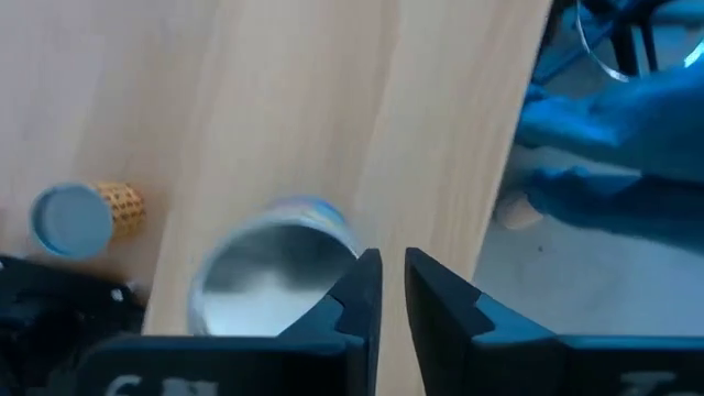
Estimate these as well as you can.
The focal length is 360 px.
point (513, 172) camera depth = 1209 mm.
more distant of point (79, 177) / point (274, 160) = Point (79, 177).
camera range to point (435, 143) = 227 mm.
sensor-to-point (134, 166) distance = 350 mm.
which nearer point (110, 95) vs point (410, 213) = Point (410, 213).
